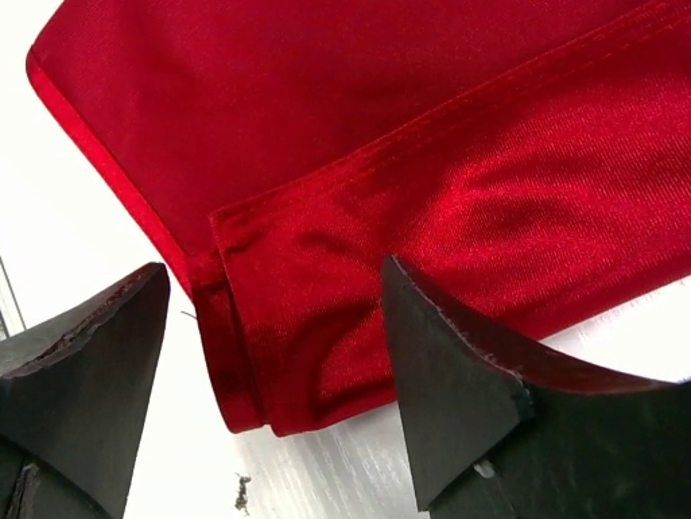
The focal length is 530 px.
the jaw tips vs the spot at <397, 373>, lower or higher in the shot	higher
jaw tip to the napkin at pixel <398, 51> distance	7.0 centimetres
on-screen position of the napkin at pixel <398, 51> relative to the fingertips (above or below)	above
